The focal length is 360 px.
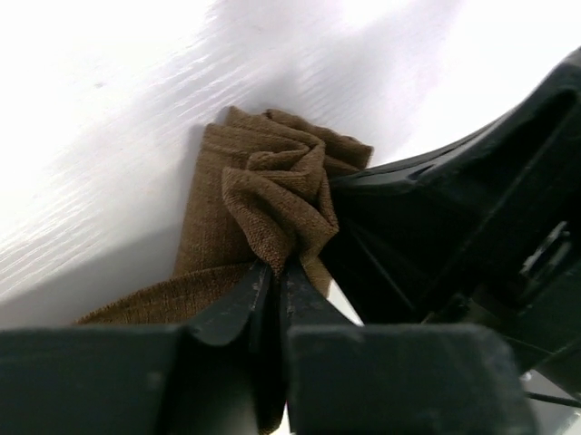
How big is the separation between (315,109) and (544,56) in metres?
0.180

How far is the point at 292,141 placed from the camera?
13.6 centimetres

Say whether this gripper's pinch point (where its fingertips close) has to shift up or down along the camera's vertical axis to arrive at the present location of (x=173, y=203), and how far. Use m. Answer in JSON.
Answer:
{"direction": "up", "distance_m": 0.024}

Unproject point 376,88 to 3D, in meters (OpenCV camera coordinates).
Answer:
(0.042, -0.067, 0.177)

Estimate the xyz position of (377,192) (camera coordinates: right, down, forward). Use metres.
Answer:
(0.027, -0.010, 0.116)

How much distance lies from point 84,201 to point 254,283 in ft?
0.245

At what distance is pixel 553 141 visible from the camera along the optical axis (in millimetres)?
70

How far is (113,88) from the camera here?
122 millimetres

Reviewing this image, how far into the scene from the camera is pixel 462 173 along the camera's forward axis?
0.088 metres

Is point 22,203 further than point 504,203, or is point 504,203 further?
point 22,203

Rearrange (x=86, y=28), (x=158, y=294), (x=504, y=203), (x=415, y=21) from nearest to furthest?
(x=504, y=203), (x=86, y=28), (x=158, y=294), (x=415, y=21)

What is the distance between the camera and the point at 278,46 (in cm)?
14.4

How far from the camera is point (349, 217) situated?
130 millimetres

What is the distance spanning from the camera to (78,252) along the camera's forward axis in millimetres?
137

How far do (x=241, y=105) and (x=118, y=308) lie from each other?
0.098 meters

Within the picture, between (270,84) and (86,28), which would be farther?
(270,84)

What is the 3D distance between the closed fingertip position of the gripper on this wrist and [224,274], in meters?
0.023

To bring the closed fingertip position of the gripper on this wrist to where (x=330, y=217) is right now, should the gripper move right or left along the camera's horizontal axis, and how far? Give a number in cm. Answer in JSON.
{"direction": "right", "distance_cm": 1.9}

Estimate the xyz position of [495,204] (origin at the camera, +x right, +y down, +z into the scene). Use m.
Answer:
(0.048, -0.004, 0.083)

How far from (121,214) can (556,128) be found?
5.52 inches

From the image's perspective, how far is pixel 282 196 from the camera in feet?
0.396

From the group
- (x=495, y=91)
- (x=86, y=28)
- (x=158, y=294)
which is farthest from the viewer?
(x=495, y=91)

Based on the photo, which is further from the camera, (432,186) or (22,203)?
(22,203)

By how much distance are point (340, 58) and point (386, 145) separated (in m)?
0.055

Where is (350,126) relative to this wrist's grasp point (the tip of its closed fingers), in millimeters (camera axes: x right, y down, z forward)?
(35, -64, 28)

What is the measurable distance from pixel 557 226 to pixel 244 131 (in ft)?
0.340

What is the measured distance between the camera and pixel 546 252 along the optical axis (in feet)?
0.261
